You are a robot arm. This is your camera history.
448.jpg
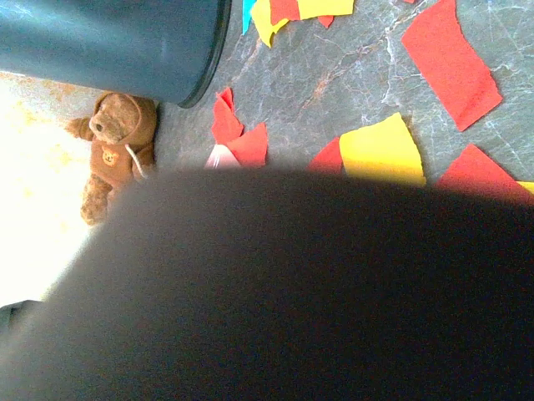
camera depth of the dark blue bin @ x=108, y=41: 13.2 inches.
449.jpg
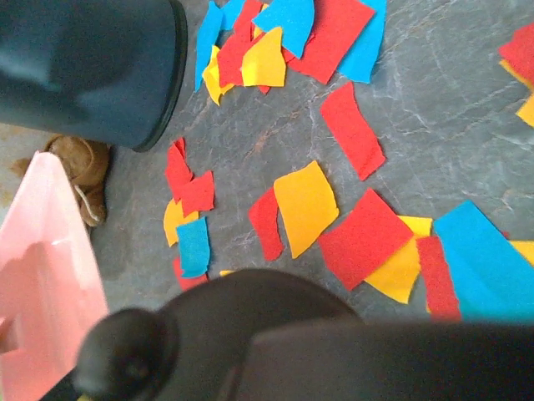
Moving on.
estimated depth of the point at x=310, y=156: 9.8 inches.
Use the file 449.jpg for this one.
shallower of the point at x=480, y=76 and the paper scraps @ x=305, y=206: The point at x=480, y=76.
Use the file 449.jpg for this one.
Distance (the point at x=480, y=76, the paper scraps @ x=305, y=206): 5.2 inches.
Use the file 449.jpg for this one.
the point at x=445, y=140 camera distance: 7.0 inches.
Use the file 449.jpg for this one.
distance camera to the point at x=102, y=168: 23.4 inches.
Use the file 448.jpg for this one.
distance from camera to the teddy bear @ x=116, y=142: 22.8 inches.
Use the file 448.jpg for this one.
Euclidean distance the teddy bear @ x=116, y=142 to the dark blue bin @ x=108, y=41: 10.8 inches.
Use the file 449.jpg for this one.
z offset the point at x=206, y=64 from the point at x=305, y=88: 4.5 inches.
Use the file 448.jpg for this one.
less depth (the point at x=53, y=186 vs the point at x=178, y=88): The point at x=178, y=88.
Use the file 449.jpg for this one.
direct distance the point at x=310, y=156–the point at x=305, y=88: 2.2 inches.
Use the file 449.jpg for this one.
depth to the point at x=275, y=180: 10.9 inches.
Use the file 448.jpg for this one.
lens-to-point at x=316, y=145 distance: 9.8 inches.
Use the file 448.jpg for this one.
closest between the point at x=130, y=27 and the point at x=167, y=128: The point at x=130, y=27.
